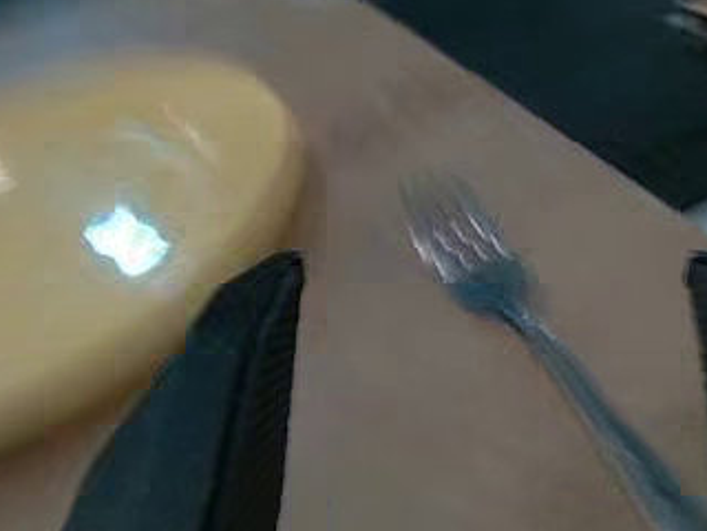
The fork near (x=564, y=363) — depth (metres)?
0.207 m
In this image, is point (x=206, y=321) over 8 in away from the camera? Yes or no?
No
